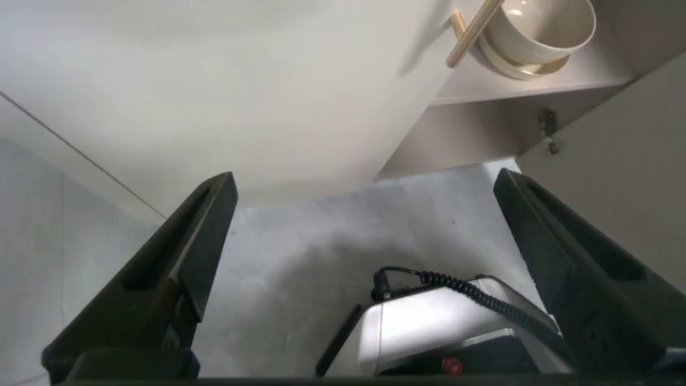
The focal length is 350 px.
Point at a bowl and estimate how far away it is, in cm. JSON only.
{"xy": [541, 28], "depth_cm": 51.2}
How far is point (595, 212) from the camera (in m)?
0.67
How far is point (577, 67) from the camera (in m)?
0.53
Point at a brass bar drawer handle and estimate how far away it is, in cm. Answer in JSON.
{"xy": [467, 33], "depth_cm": 26.6}
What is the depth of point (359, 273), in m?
0.78
